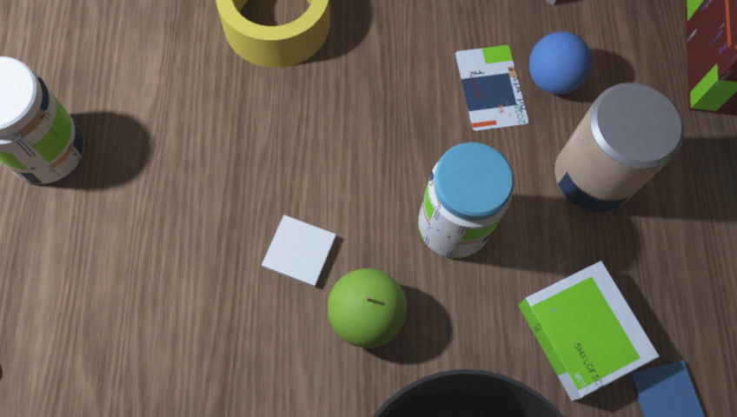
At what distance from the camera does the can near [619, 147] appear?
=> 56.0 cm.
Estimate how far from the lens the ball near [561, 62] is.
=> 65.0 cm.
Measure how far the box near [587, 331] and the ball near [561, 62] are from each other.
=> 23.7 cm.
